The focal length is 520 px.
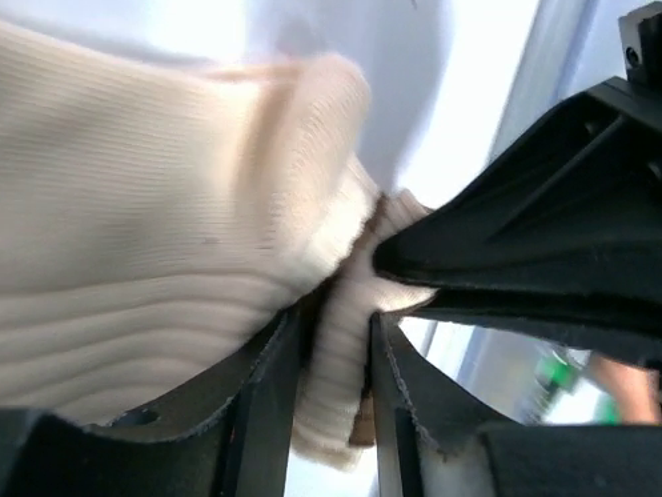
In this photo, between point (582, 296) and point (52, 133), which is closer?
point (52, 133)

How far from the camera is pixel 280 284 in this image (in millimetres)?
132

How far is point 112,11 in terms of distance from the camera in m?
0.085

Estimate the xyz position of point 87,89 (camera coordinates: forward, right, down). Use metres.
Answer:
(0.086, -0.040, -0.026)

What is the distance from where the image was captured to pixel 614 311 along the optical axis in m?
0.118

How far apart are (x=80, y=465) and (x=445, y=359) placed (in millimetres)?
289

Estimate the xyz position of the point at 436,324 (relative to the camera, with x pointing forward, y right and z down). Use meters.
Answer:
(0.279, 0.057, 0.041)

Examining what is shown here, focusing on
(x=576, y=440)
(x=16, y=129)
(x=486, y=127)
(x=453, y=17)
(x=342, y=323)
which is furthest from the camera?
(x=486, y=127)

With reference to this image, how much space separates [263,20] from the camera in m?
0.112

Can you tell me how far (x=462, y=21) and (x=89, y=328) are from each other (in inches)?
6.30

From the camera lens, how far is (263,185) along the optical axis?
11.9 cm

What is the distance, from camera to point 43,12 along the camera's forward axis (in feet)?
0.254

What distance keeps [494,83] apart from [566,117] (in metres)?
0.093

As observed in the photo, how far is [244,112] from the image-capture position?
0.115 meters

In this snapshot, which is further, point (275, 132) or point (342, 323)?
point (342, 323)

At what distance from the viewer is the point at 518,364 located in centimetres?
55.7

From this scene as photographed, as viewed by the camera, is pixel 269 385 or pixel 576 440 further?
pixel 269 385

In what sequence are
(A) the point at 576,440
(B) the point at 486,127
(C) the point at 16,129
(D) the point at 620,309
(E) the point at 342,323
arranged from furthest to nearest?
(B) the point at 486,127 → (E) the point at 342,323 → (D) the point at 620,309 → (C) the point at 16,129 → (A) the point at 576,440

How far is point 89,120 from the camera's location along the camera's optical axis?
8.8 cm

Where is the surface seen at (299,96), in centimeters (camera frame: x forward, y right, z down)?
(12.3, -0.7, -3.6)

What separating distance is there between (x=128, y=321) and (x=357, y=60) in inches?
3.53

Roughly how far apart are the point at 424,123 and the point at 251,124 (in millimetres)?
90

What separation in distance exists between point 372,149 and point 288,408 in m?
0.085
